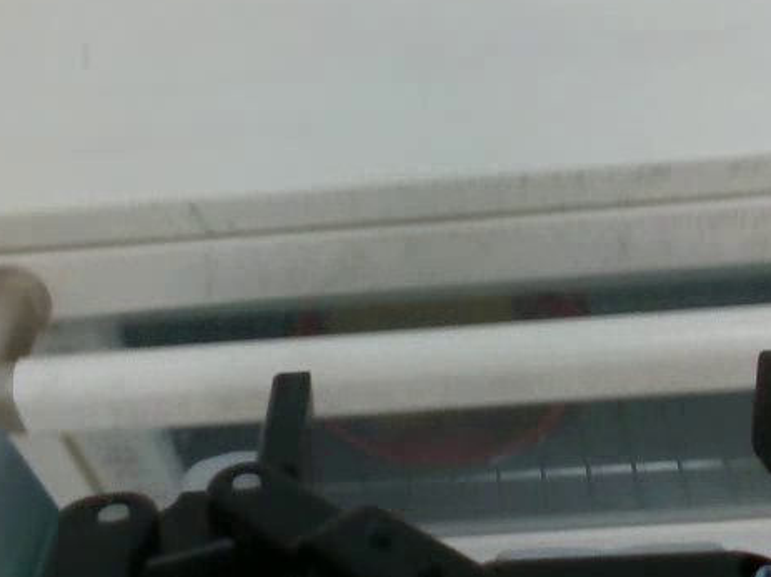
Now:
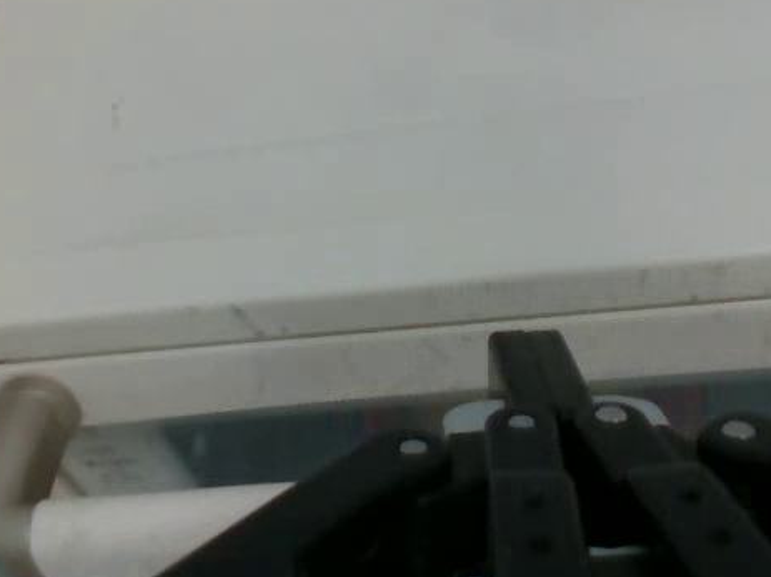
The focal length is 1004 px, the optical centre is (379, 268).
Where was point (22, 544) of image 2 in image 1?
[4, 391]
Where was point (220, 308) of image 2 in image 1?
[180, 205]
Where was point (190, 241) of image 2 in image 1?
[153, 155]
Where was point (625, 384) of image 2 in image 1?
[518, 283]
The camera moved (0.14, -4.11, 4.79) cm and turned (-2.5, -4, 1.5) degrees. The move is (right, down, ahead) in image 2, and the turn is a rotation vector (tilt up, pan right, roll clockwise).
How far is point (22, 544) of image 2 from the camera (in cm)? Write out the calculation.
In image 1: (4, 391)
Lens distortion: small
With the camera's turn undone = (4, 391) rotated by (2.5, 4, -1.5) degrees = (86, 353)
Disparity in y = 353 - 544 = -191 px
Pixels from centre = 353 - 268 = 85 px
Depth = (focal length * move down - pixels from centre * move ahead) / disparity = (1004 * (-4.11) - 85 * 4.79) / (-191) = (-4126.44 - 407.15) / (-191) = -4533.59 / (-191) = 23.7 cm
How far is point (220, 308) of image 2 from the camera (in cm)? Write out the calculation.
In image 1: (180, 205)
Lens distortion: small
With the camera's turn undone = (180, 205) rotated by (2.5, 4, -1.5) degrees = (249, 166)
Disparity in y = 166 - 308 = -142 px
Pixels from centre = 166 - 268 = -102 px
Depth = (focal length * move down - pixels from centre * move ahead) / disparity = (1004 * (-4.11) - (-102) * 4.79) / (-142) = (-4126.44 - (-488.58)) / (-142) = -3637.86 / (-142) = 25.6 cm
